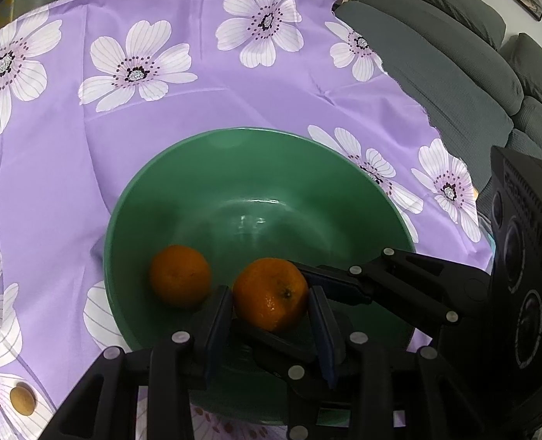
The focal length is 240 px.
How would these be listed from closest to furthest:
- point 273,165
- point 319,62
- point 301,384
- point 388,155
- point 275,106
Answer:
point 301,384, point 273,165, point 275,106, point 388,155, point 319,62

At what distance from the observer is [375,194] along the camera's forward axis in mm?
182

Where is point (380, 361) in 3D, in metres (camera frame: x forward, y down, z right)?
(0.059, 0.044, 0.035)

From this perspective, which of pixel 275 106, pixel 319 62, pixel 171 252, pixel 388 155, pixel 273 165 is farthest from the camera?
pixel 319 62

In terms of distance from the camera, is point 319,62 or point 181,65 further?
point 319,62

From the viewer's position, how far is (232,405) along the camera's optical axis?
0.080 meters

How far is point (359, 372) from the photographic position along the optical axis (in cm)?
6.0

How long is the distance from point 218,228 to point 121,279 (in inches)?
4.13

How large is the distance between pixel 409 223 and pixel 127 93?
49.3 cm

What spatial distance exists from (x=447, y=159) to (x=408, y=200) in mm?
247

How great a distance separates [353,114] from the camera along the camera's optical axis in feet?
1.618

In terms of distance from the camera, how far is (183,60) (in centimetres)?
39.5

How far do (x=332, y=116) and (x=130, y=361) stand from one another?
19.83 inches

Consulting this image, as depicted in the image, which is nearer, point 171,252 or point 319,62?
point 171,252

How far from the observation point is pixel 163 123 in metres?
0.272

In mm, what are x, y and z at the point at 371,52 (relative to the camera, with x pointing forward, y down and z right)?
(482, -458, 266)

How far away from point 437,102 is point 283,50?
408 mm

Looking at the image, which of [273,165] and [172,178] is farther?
[273,165]

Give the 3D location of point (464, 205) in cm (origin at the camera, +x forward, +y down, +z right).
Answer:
(43.4, -4.3, 46.6)

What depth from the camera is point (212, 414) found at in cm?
9.9

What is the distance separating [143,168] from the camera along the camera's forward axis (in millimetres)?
136

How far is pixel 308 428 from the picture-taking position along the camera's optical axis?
6.0cm

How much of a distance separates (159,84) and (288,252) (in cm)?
35.9
